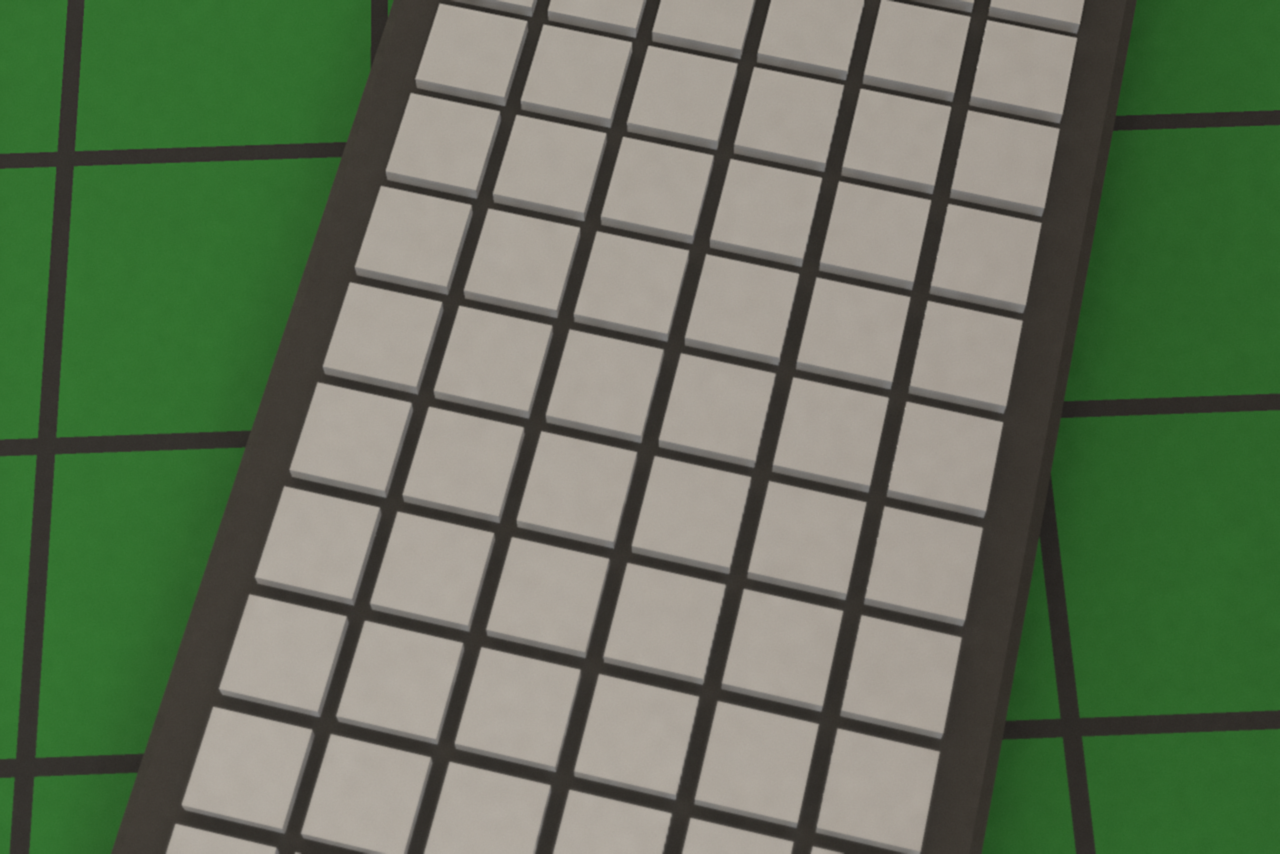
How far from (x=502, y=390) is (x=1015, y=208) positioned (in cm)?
9.4

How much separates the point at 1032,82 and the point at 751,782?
135mm

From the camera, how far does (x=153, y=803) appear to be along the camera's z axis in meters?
0.36

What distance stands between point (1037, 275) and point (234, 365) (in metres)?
0.14

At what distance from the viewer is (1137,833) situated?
1.237ft

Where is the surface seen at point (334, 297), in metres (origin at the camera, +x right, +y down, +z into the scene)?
(-0.052, -0.022, 0.400)

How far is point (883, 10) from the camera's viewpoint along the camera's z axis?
0.42m

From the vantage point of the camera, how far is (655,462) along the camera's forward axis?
0.38 meters

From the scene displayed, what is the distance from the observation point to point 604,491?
0.38m

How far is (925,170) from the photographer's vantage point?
40.6cm

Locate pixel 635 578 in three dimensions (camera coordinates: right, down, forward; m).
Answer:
(-0.001, 0.024, 0.376)

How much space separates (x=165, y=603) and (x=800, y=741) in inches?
4.27

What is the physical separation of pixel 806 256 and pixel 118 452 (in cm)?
12.2

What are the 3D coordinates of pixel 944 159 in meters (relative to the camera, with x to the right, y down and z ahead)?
(0.053, -0.046, 0.411)

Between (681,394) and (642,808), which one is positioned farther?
(681,394)

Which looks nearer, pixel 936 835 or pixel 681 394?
pixel 936 835

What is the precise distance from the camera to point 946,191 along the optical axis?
408 millimetres

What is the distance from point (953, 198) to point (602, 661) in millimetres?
103

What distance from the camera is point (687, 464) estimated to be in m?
0.38

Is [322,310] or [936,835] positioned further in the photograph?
[322,310]

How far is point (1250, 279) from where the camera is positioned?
1.368ft
